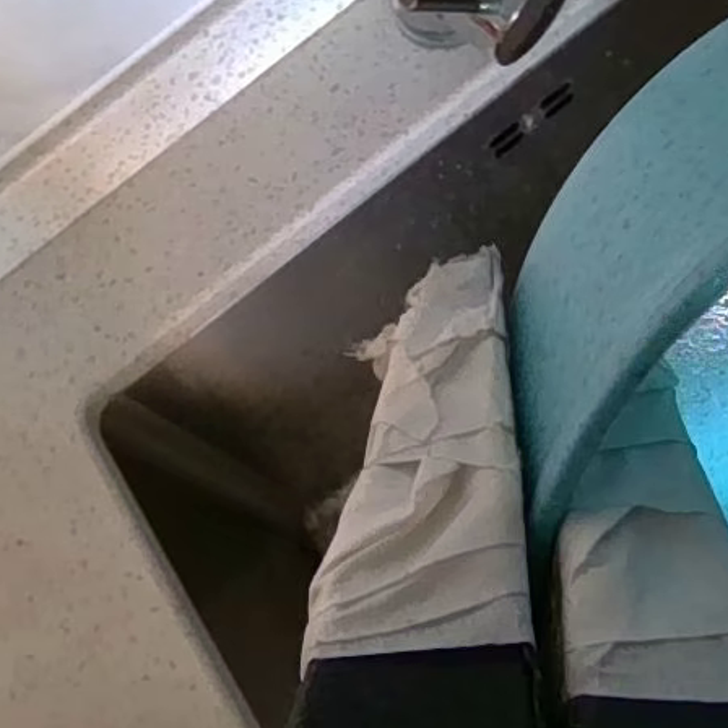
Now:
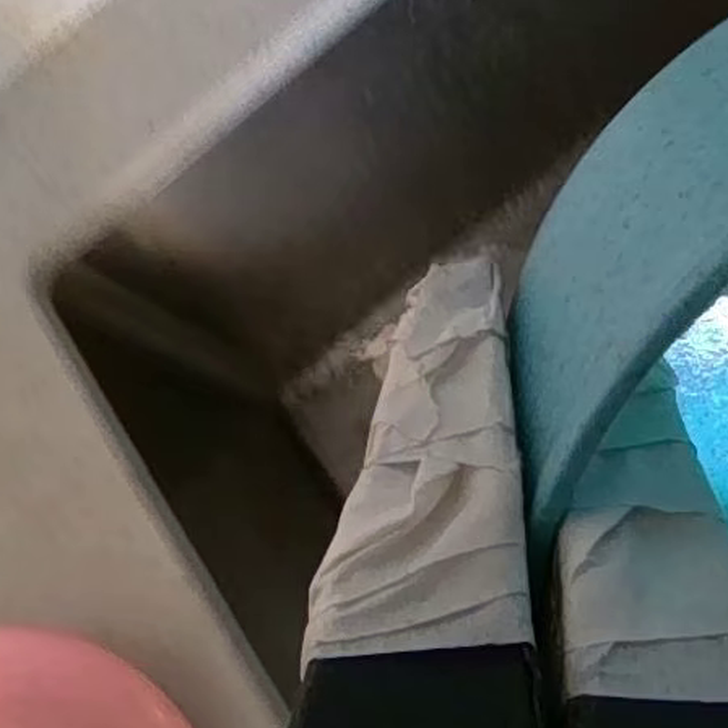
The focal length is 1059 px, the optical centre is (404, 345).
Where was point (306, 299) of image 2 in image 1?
[333, 430]
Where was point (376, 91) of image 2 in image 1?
[406, 243]
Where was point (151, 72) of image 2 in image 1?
[201, 223]
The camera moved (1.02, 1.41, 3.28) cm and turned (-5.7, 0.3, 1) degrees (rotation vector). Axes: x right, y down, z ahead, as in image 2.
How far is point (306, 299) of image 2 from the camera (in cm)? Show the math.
In image 1: (333, 430)
Lens distortion: small
Without the rotation = (333, 430) rotated by (5.7, -0.3, -1) degrees = (328, 326)
Disparity in y = 326 - 299 = 27 px
Pixels from centre = 326 - 345 = -19 px
Depth = (focal length * move down - pixels from centre * move ahead) / disparity = (1059 * 1.41 - (-19) * 3.28) / 27 = (1493.19 - (-62.32)) / 27 = 1555.51 / 27 = 57.6 cm
